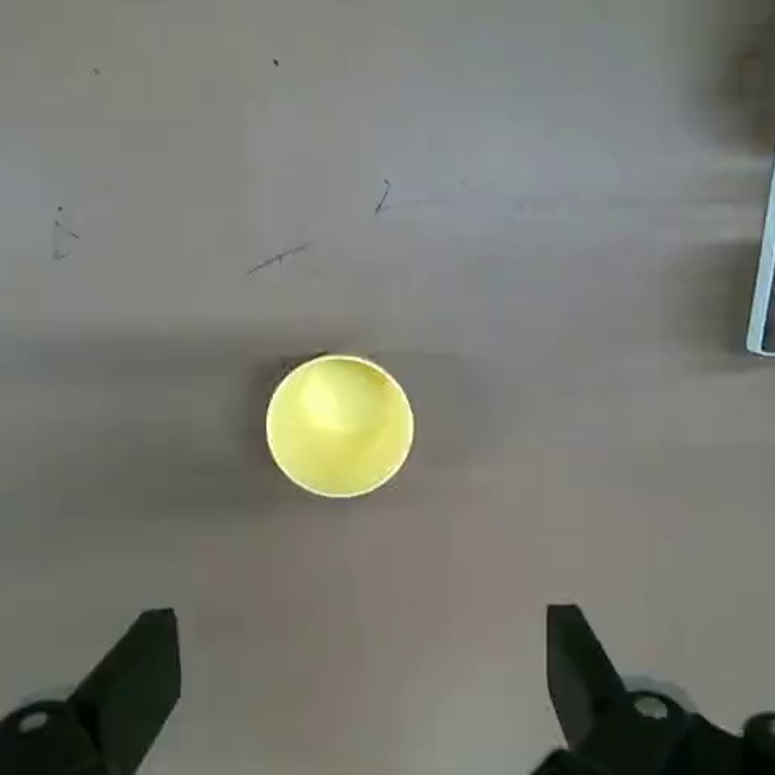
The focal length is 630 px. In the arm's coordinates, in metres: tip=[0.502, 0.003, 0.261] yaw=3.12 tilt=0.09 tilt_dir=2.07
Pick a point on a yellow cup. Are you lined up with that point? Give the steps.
Yellow cup: pixel (339, 425)
Where the gripper would land: (373, 410)
Error right in the picture ≈ -0.021 m
Error up in the picture ≈ -0.010 m
Picture right, in the arm's axes = (cos(yaw), sin(yaw)) = (cos(3.12), sin(3.12)) = (-1.000, 0.022)
Picture up, in the arm's axes = (-sin(yaw), cos(yaw)) = (-0.022, -1.000)
Move = error right * picture right + error up * picture up = -0.021 * (-1.000, 0.022) + (-0.010) * (-0.022, -1.000) = (0.021, 0.010) m
Target = tip + move = (0.502, 0.003) + (0.021, 0.010) = (0.523, 0.013) m
Distance to move = sqrt(0.021^2 + 0.010^2) = 0.023 m
Lined up (within 0.02 m)? 0.023 >= 0.02, so no
